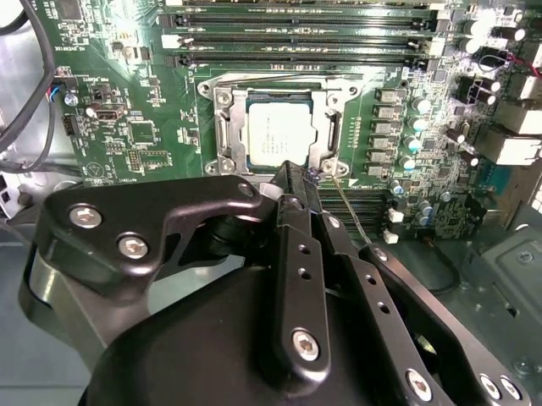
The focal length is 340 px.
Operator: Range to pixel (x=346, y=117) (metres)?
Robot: 0.222
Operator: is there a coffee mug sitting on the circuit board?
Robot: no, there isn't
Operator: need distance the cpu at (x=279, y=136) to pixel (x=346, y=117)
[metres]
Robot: 0.046
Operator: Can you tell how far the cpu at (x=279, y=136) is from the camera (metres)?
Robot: 0.220
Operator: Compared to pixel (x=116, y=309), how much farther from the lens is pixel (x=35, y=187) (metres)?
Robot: 0.203
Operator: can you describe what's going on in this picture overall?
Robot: a black mechanical gripper with silver screws is reaching over a green circuit board. its tips are near a processor socket in a metal frame, with long dark memory slots on the board and lots of small components around.
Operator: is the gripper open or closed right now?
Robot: closed, or very nearly
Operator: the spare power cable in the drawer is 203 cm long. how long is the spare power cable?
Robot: 203 cm
